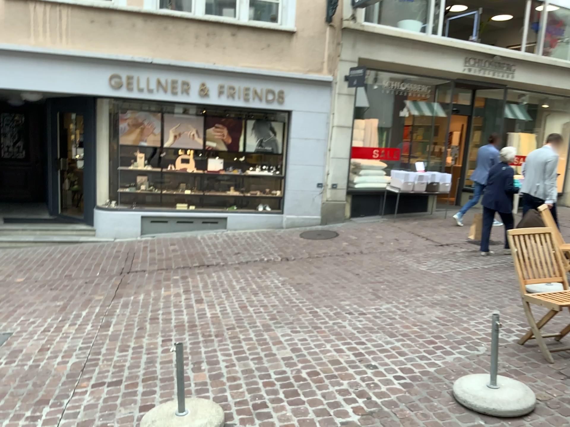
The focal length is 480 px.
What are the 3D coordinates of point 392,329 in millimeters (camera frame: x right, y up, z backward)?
(957, -992, -4086)

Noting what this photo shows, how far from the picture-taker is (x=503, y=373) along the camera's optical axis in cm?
316

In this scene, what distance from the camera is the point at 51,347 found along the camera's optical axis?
4.04 metres

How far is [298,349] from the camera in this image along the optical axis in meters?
3.72

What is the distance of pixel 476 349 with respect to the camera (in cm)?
360

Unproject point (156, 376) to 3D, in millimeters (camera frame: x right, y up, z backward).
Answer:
(-879, -1146, -3359)

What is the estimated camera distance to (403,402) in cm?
286

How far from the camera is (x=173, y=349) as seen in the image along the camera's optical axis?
12.6 feet

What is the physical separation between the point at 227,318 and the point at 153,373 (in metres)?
1.23

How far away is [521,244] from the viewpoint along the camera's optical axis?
3.89m

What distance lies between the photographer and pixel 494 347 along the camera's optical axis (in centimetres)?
260

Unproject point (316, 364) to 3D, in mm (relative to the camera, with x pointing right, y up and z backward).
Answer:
(257, -1086, -3420)

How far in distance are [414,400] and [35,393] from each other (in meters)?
2.47

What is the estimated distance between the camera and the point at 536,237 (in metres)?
3.87
